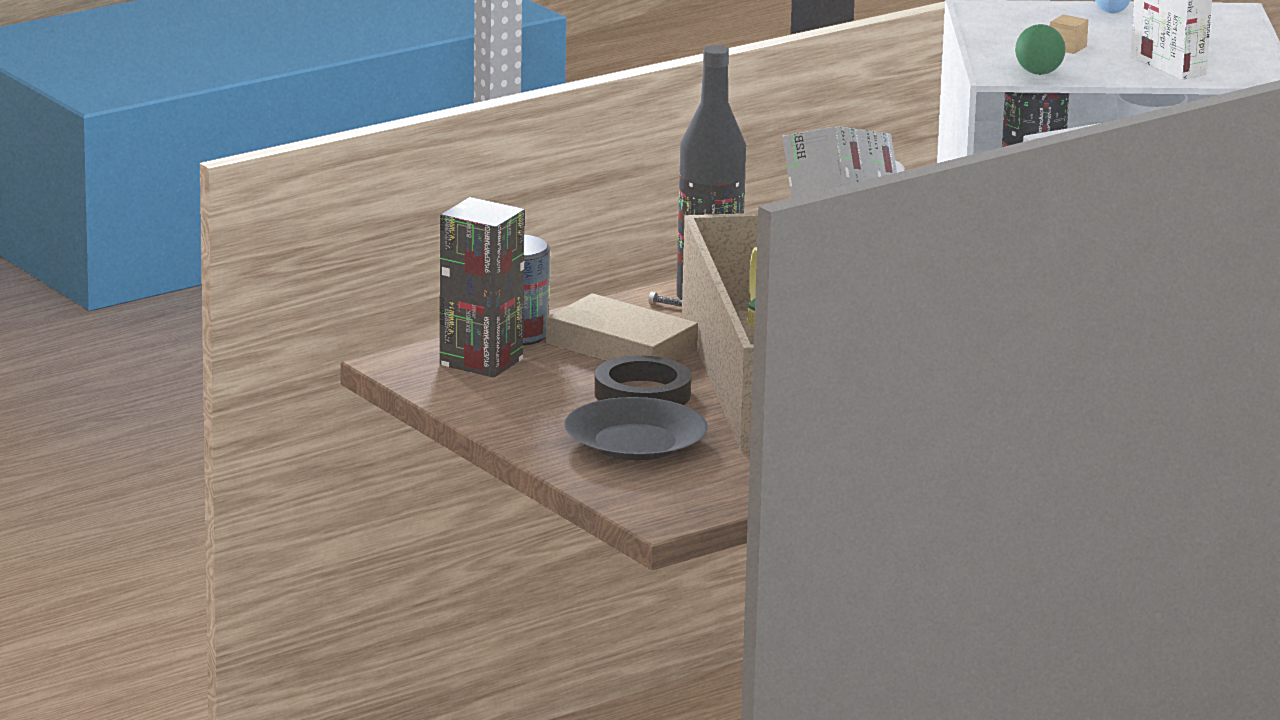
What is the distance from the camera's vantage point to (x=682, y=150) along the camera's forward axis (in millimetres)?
5362

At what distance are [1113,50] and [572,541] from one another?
1.014m

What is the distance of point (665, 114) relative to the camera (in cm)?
574.7

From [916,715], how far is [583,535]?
112.5 centimetres

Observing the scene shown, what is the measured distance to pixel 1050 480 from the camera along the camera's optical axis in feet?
15.885

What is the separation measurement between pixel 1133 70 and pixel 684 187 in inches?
20.92

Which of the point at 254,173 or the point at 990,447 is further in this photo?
the point at 254,173

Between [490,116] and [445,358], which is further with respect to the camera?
[490,116]

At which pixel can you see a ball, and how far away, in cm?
(1040, 49), 522.0 cm

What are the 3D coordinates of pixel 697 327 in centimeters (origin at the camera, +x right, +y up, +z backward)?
(6.5, 3.7, -527.3)

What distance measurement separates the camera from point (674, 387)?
5.122 metres

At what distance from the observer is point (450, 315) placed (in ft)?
17.052

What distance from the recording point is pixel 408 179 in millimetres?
5541

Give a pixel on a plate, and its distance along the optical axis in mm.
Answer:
(635,427), 5067 mm

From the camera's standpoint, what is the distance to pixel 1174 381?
490.6 centimetres

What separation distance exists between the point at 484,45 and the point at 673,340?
1.424m

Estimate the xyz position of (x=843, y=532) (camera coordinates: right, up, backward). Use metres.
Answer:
(0.204, -0.173, -4.686)

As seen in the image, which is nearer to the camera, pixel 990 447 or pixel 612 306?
pixel 990 447

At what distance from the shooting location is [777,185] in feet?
19.344
